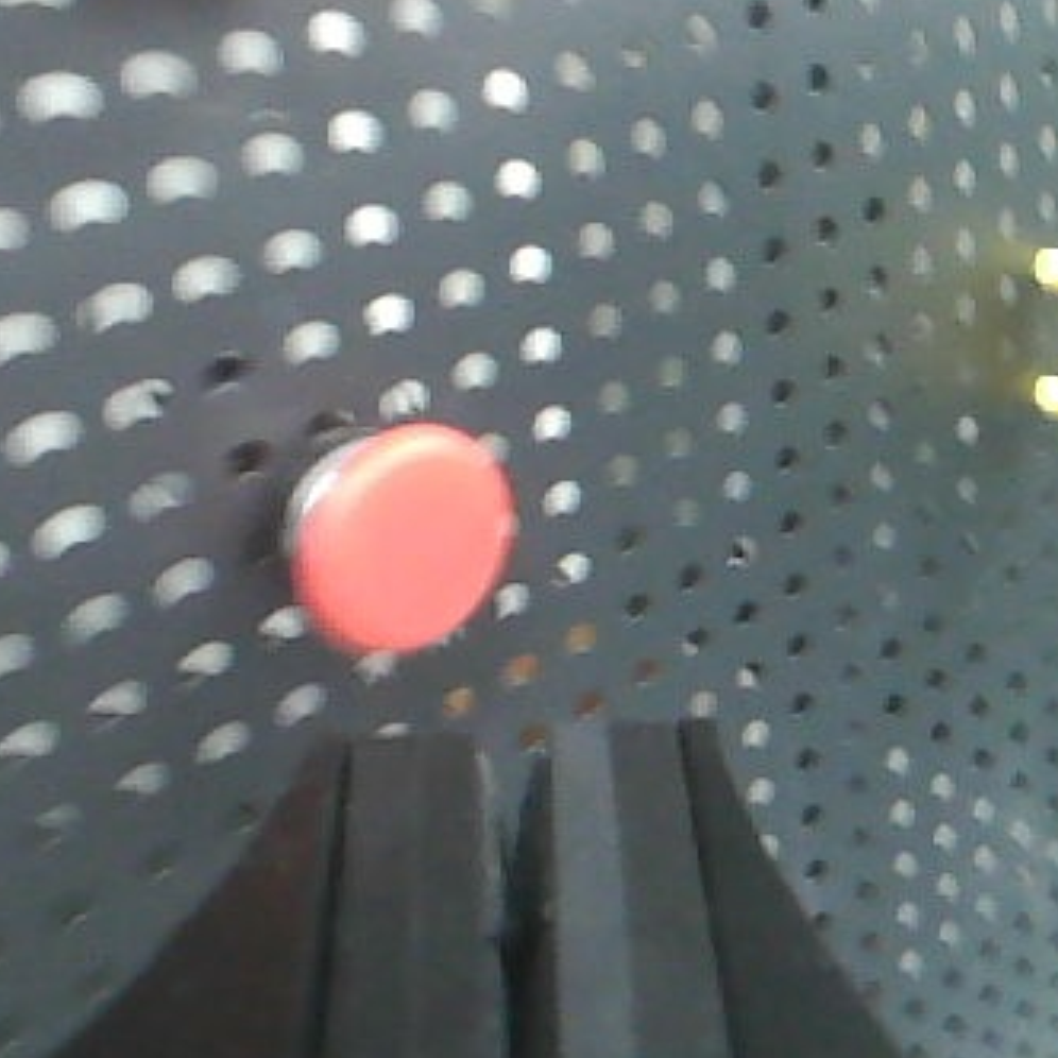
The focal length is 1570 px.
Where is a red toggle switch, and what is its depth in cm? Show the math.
Position in the image: (399, 533)
Edges: (401, 428), (401, 651)
Span in the image = 651 - 428 = 223 px
Actual span ≈ 3.7 cm
Depth = focal length * actual span / span in the image = 1570 * 3.7 / 223 = 26.0 cm
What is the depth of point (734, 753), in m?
0.363
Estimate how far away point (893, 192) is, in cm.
35.5
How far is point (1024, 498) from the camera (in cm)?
40.9
